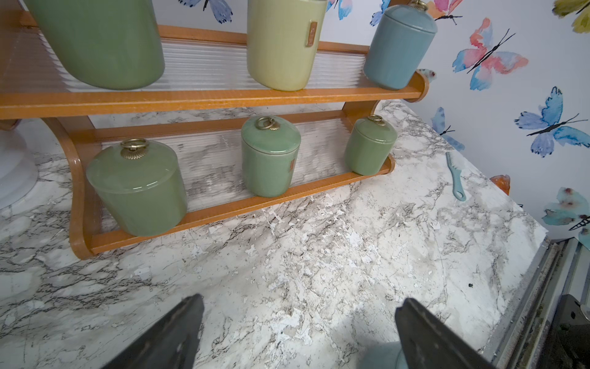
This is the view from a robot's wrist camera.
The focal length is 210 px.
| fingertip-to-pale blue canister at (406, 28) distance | 31.7 centimetres. |
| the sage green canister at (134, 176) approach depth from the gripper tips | 11.5 centimetres. |
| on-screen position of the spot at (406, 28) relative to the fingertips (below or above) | Above. |
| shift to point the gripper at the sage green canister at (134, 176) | Left 15.3 centimetres, up 1.0 centimetres. |
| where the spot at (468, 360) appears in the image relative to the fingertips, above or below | Below. |
